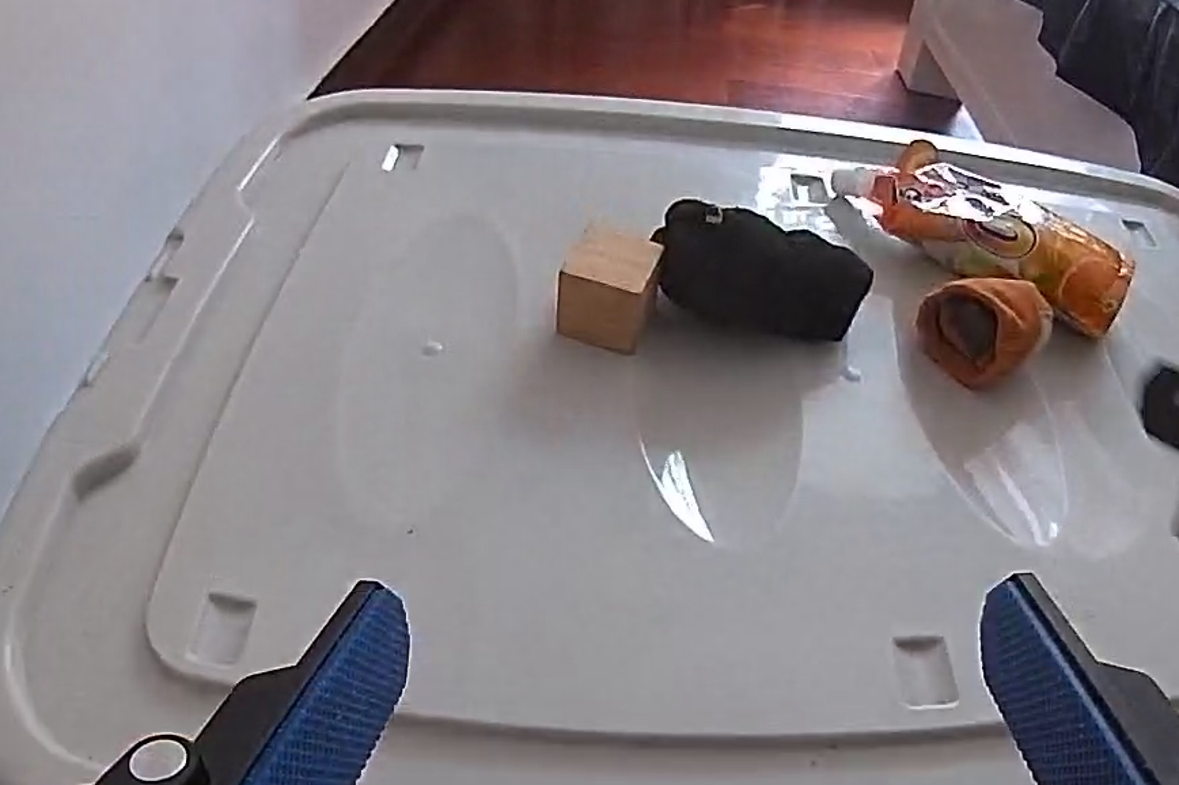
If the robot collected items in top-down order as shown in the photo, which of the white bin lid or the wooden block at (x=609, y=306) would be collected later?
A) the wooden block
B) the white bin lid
B
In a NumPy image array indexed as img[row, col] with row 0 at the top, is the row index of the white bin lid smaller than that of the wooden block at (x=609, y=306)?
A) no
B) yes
A
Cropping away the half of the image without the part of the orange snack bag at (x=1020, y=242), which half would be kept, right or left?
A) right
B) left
A
